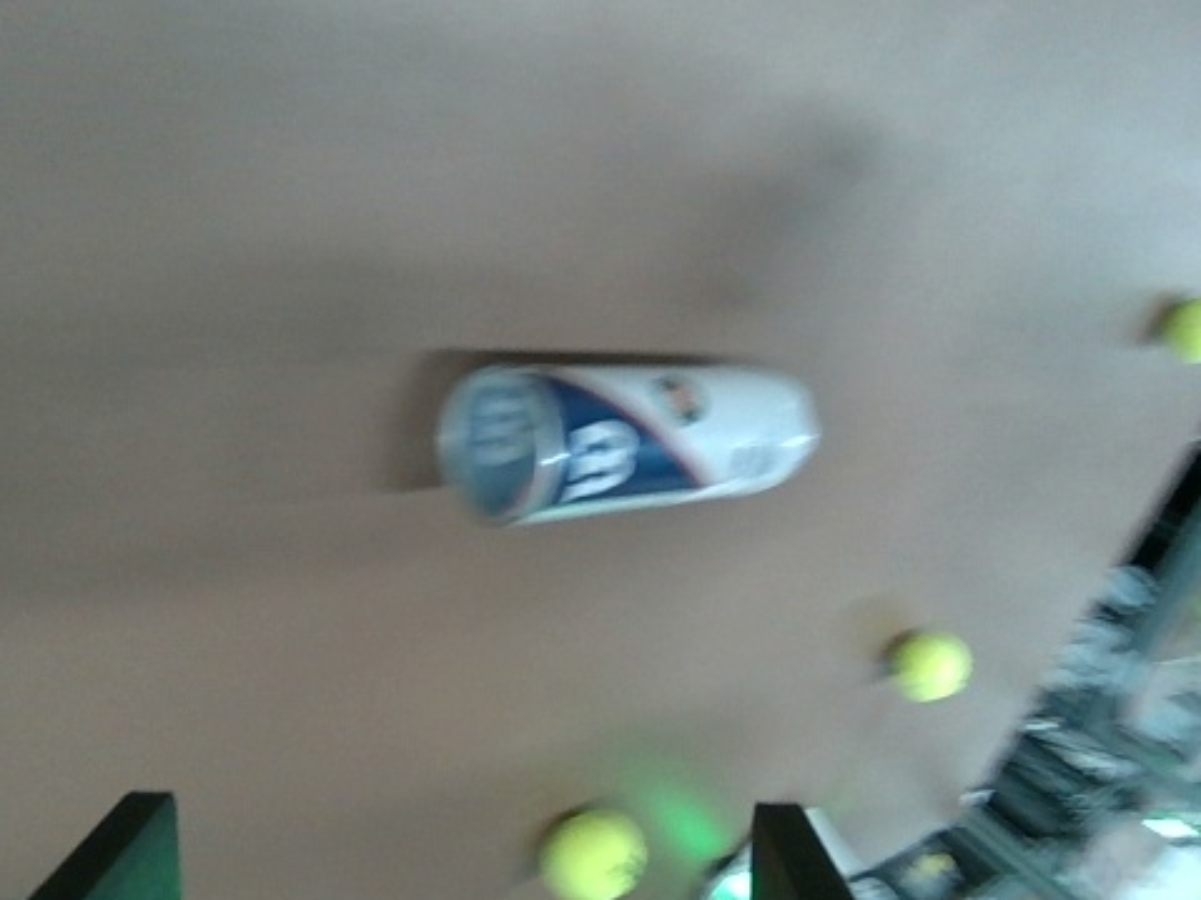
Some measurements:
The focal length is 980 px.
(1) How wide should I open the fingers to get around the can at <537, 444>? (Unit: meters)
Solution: 0.068 m.
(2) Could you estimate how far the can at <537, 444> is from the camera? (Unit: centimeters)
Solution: 42.7 cm.
